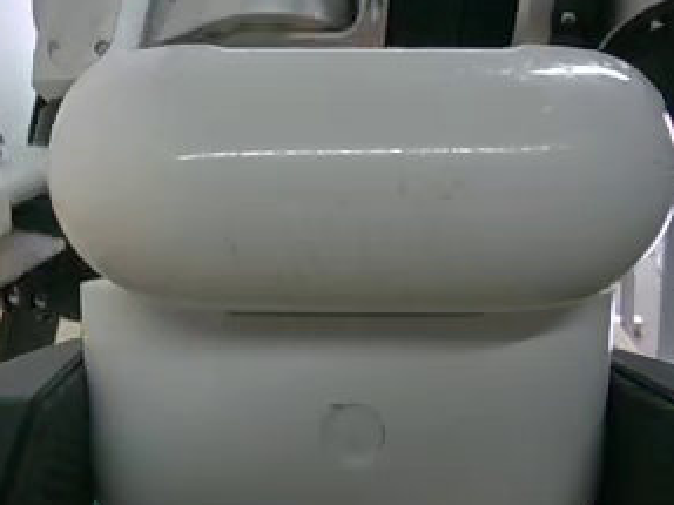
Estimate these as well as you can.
The direct distance between the surface at (372, 146) and the case at (346, 431) works out to 2.6 cm.
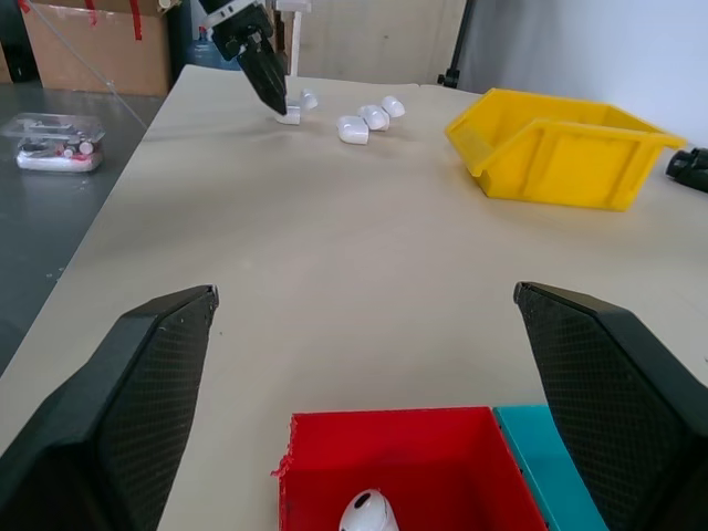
The direct distance between the bin at (564, 149) and the surface at (262, 488) works out to 38.3 cm.
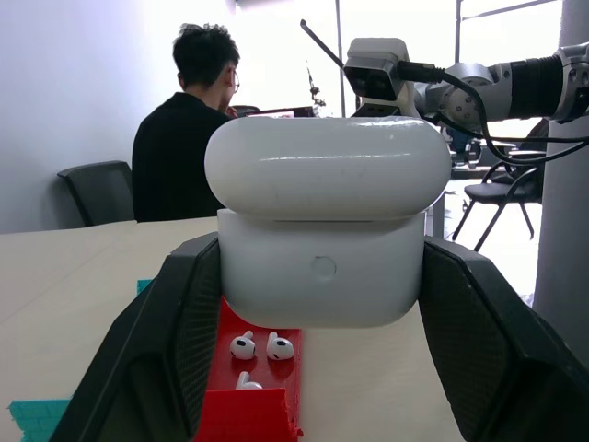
The direct distance between the surface at (393, 154) and the surface at (295, 261) works out to 3.2 cm.
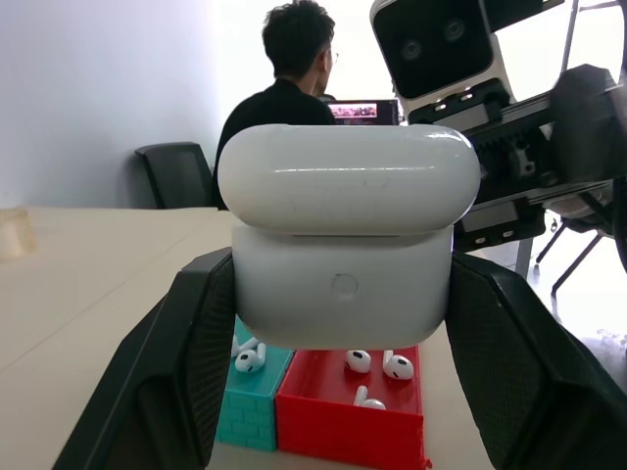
The direct distance between the red tray at (353, 409) and the surface at (409, 149) works out to 15.8 cm.
